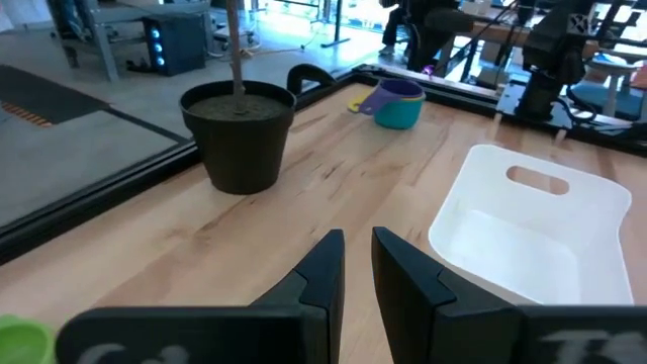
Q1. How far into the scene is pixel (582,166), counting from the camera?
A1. 501 mm

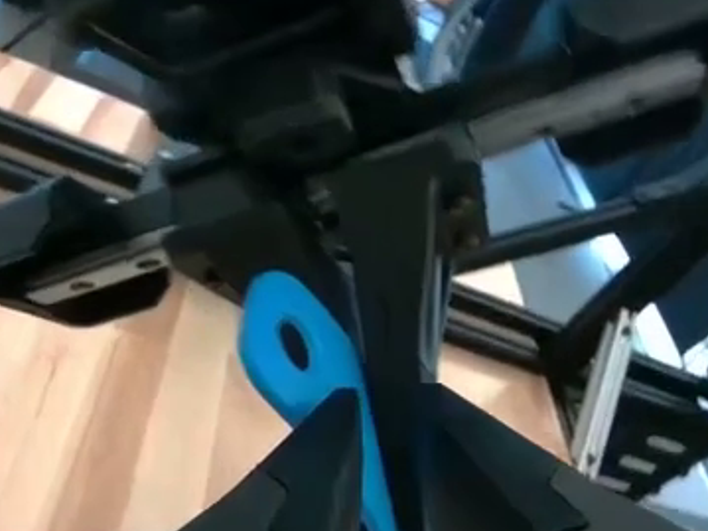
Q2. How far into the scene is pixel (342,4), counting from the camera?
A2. 131 mm

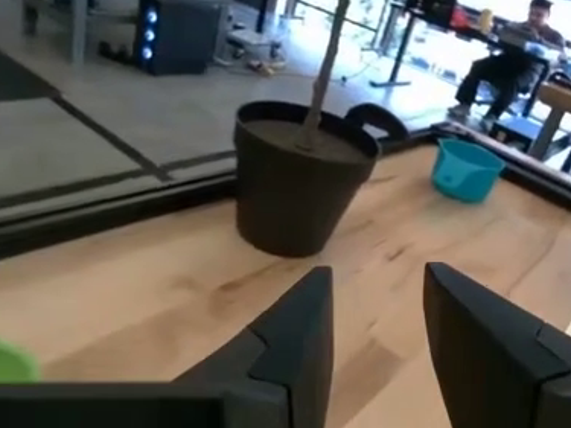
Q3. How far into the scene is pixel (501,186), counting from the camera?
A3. 694 mm

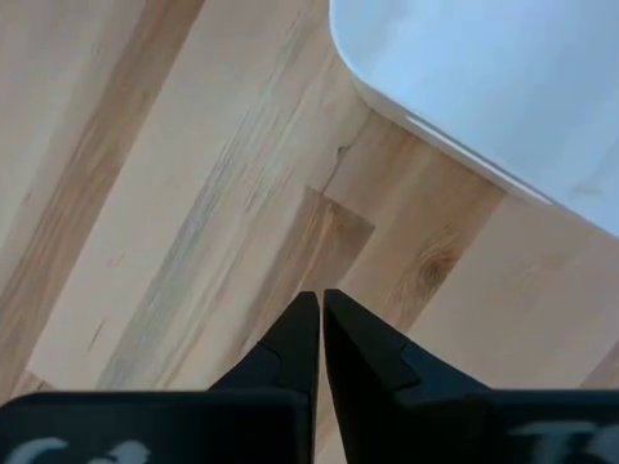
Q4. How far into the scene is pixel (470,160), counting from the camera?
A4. 201 mm

